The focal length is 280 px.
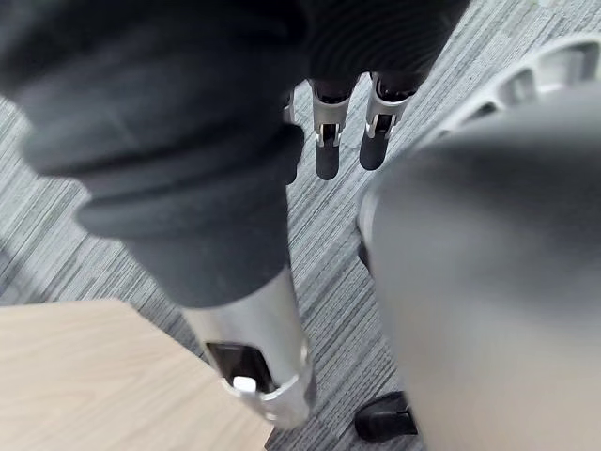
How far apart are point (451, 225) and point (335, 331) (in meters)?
0.471

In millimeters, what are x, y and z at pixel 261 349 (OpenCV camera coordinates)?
(-7, 27, 67)

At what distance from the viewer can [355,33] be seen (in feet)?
0.208

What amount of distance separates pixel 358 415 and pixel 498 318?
1.691 feet

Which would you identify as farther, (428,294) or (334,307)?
(334,307)

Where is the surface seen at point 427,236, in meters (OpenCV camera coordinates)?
(0.075, 0.000, 0.159)

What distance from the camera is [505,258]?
139mm

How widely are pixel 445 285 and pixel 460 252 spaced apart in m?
0.019

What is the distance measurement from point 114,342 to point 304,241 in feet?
1.324

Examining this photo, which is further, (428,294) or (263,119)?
(428,294)

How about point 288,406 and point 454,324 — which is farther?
point 454,324

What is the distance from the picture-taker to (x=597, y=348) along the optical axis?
11.2cm

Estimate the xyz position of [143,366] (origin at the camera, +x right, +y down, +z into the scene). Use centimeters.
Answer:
(-25.8, 22.6, 49.0)

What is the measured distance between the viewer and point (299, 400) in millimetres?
83

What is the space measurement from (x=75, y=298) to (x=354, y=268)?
692 mm

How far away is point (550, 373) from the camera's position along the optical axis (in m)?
0.119

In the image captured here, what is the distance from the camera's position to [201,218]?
0.163 feet

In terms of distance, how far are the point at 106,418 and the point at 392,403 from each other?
46.4 centimetres

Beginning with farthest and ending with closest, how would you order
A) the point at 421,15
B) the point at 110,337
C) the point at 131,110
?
the point at 110,337, the point at 421,15, the point at 131,110

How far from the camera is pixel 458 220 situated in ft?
0.499

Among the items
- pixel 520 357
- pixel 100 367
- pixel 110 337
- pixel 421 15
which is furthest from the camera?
pixel 110 337

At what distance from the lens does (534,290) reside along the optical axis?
0.130 metres

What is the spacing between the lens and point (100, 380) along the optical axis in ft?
1.351
